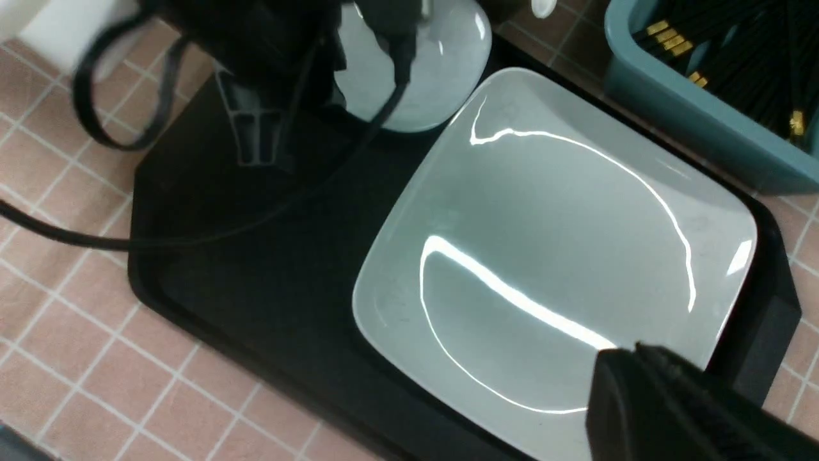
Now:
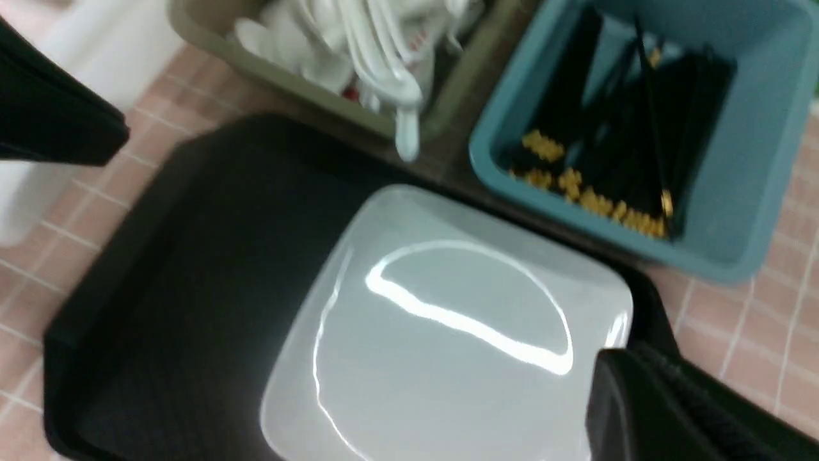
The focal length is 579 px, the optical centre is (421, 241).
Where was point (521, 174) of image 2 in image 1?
hidden
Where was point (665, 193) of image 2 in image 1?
[796, 115]
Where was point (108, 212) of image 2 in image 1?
[198, 60]
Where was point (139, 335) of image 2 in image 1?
[224, 192]
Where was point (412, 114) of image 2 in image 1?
out of view
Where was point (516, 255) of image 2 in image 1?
[624, 161]
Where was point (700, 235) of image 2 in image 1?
out of view
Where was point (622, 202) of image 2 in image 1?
[744, 118]
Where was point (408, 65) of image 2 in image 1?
out of view
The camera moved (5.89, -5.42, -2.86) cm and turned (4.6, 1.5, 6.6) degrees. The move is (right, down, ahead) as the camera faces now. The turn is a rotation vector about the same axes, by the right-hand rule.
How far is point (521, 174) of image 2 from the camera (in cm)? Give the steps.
Match in image 1: hidden, so can't triangulate
Depth ≈ 49.7 cm
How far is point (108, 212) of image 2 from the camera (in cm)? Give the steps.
Match in image 1: (198, 60)
Lens distortion: small
With the camera's turn undone = (198, 60) rotated by (-4.6, -1.5, -6.6) degrees = (168, 135)
Disparity in y = 135 - 212 = -77 px
Pixels from centre = 135 - 241 = -106 px
Depth = (focal length · move down - pixels from centre · move ahead) / disparity = (579 · (-5.42) - (-106) · (-2.86)) / (-77) = (-3138.18 - 303.16) / (-77) = -3441.34 / (-77) = 44.7 cm
